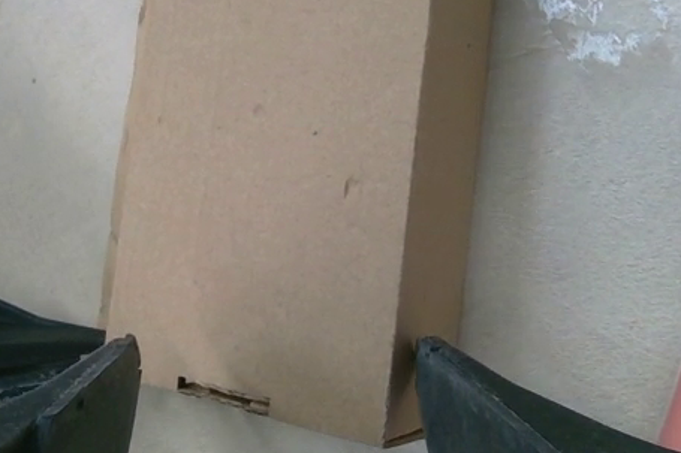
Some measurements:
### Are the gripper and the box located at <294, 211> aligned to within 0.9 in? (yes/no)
Yes.

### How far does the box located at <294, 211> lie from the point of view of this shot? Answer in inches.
6.4 in.

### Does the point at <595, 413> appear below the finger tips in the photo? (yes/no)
Yes.

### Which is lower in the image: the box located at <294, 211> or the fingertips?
The fingertips.

